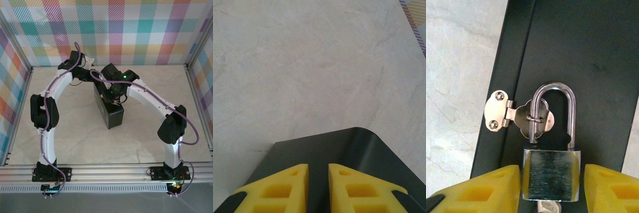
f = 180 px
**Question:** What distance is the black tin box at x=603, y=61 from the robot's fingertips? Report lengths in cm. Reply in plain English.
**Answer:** Straight-line range from the fingertips to the black tin box at x=603, y=61: 7.2 cm.

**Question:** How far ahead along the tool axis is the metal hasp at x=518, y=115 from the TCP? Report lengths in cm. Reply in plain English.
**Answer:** The gripper's remaining advance to be level with the metal hasp at x=518, y=115 is 2.2 cm.

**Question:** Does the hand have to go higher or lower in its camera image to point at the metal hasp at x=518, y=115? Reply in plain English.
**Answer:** For pointing at the metal hasp at x=518, y=115, the required shift in the wrist image is up.

